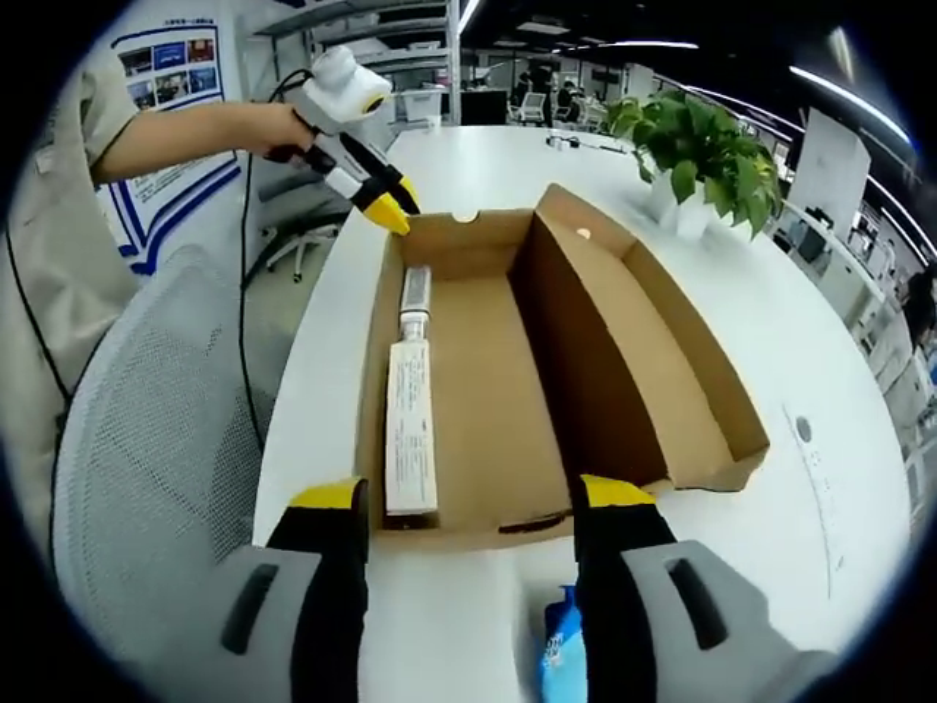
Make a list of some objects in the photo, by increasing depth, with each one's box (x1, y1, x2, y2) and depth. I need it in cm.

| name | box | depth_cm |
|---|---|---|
| white rectangular box | [385, 340, 438, 516] | 15.3 |
| open cardboard box | [356, 185, 769, 546] | 25.4 |
| white rectangular box | [401, 267, 432, 313] | 31.2 |
| white rectangular box | [400, 89, 444, 123] | 163.4 |
| white office chair | [266, 224, 340, 283] | 179.5 |
| white office chair | [518, 92, 546, 124] | 382.5 |
| white office chair | [581, 103, 608, 132] | 423.5 |

